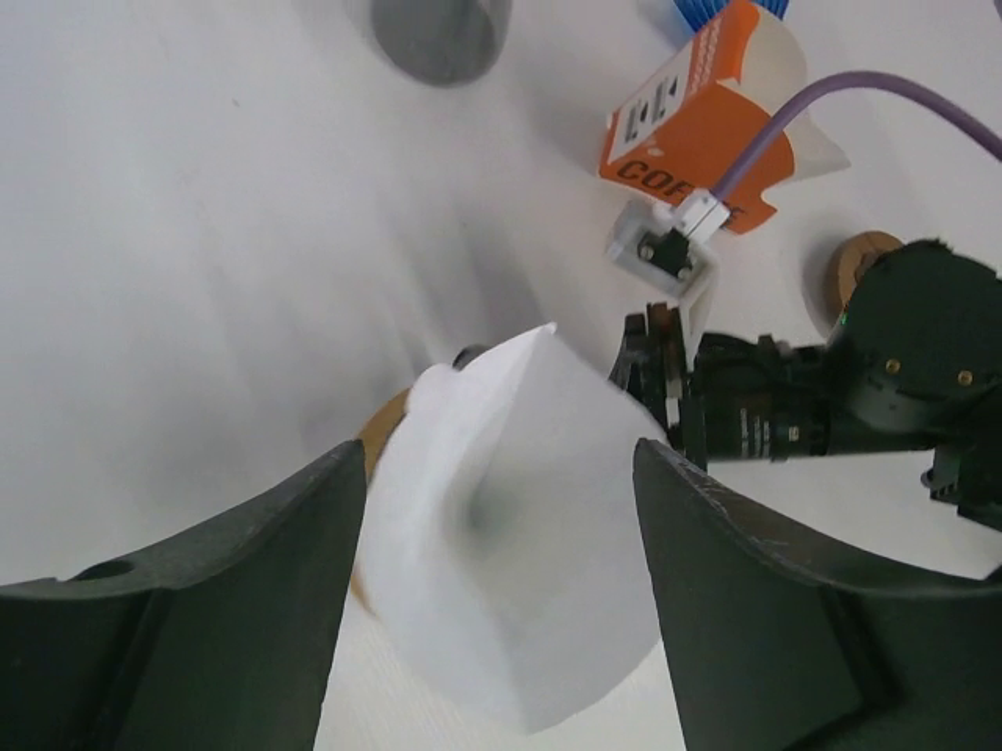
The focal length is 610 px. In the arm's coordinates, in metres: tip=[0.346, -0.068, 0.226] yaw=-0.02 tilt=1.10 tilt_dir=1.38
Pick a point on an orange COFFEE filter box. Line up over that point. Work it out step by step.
Orange COFFEE filter box: pixel (677, 136)
Going straight down, the gripper lands at: (384, 481)
Error right in the image ≈ 0.157 m
Error up in the image ≈ 0.203 m
Image right, in the arm's axes = (cos(yaw), sin(yaw)) = (cos(-0.02), sin(-0.02)) = (1.000, -0.020)
Image up, in the arm's axes = (-sin(yaw), cos(yaw)) = (0.020, 1.000)
Move = error right × image right + error up × image up = 0.157 × (1.000, -0.020) + 0.203 × (0.020, 1.000) = (0.161, 0.200) m
Goal = tip + move = (0.346, -0.068) + (0.161, 0.200) = (0.507, 0.132) m
Length of the move = √(0.161² + 0.200²) = 0.257 m
Already lined up (within 0.02 m)? 0.257 ≥ 0.02, so no
